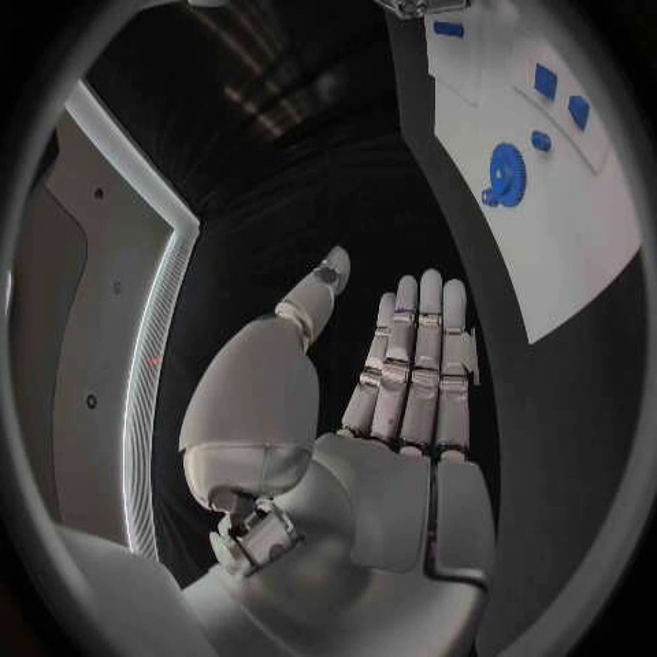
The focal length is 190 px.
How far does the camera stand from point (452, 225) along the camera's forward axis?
13.33 inches

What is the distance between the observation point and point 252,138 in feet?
3.078

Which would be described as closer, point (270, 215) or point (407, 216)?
point (407, 216)

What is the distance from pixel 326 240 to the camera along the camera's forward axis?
2.698 feet

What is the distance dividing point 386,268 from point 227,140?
129.7 cm

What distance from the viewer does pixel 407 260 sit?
65.4 cm

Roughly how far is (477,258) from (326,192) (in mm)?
863

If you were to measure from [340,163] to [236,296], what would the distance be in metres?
0.868

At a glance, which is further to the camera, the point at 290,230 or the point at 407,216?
the point at 290,230

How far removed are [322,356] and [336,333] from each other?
85mm

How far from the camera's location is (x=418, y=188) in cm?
71.6

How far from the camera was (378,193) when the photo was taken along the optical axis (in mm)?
785

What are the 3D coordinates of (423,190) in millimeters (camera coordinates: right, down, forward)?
(427, -509, 703)

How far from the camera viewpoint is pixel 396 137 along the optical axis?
847 mm

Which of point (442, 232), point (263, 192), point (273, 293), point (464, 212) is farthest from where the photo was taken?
point (263, 192)

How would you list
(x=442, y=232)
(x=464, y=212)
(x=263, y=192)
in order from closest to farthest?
(x=464, y=212), (x=442, y=232), (x=263, y=192)

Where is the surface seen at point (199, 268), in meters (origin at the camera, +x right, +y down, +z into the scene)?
(-1.061, -0.390, 1.253)

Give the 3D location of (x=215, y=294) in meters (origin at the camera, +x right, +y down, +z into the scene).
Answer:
(-0.739, -0.176, 1.055)

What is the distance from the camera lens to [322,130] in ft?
2.985

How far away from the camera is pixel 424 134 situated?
1.076 ft

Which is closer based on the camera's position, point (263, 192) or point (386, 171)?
point (386, 171)

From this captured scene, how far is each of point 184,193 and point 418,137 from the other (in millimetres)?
1928

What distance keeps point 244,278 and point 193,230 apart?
112.1 centimetres
